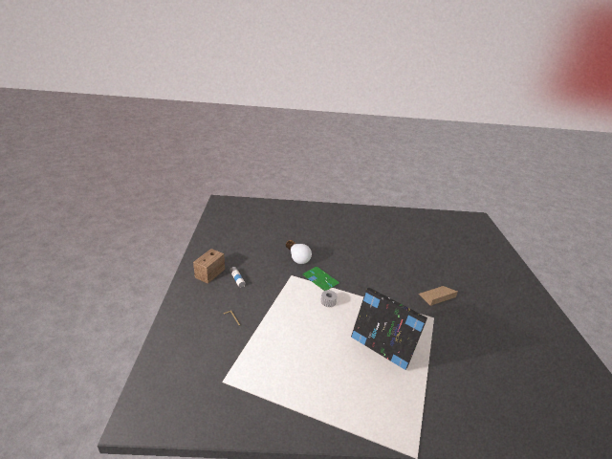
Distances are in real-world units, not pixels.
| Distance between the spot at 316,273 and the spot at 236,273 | 207 millimetres |
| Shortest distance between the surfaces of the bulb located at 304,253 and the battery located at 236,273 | 148 millimetres |
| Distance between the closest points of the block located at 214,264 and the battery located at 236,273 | 21 millimetres |
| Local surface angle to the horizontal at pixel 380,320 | 75° |
